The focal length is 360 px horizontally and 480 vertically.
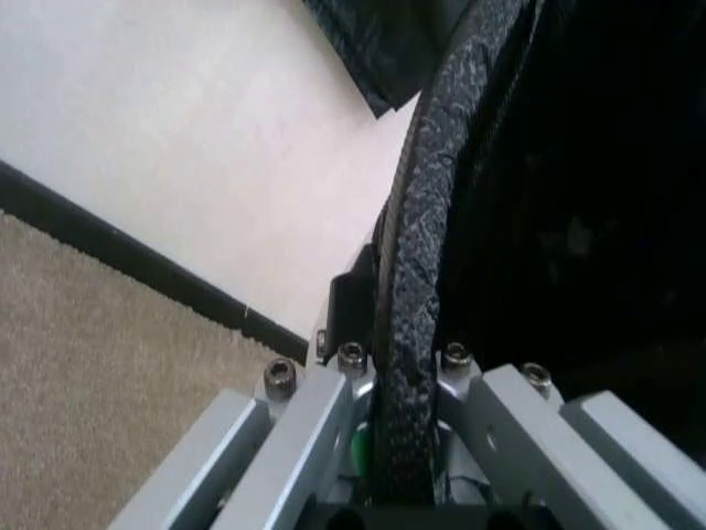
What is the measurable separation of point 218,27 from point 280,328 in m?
0.449

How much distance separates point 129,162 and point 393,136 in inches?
14.20

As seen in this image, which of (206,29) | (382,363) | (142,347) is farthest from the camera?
(142,347)

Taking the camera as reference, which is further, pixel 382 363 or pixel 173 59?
pixel 173 59

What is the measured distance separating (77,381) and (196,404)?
16.4cm

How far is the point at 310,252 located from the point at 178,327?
239mm

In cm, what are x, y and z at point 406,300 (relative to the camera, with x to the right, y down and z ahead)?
(1.4, 0.6, 9.3)

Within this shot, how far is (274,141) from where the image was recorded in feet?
1.613

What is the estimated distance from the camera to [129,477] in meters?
0.432

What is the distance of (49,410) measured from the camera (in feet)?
1.298

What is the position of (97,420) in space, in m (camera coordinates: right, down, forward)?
(-0.312, 0.140, 0.431)

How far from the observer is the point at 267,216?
564 mm

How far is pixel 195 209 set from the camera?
522mm

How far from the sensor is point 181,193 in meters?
0.502

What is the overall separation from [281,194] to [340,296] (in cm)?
44.8

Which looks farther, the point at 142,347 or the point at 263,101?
the point at 142,347

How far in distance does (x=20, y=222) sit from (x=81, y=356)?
0.496 ft

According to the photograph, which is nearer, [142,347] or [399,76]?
[399,76]

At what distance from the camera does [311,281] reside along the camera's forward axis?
67.4 cm

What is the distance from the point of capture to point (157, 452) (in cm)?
47.3

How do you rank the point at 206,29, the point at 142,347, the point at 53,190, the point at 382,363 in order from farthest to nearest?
1. the point at 142,347
2. the point at 53,190
3. the point at 206,29
4. the point at 382,363

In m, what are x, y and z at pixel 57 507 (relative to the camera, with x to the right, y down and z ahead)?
(-0.306, 0.186, 0.366)

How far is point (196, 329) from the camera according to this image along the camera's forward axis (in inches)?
24.31
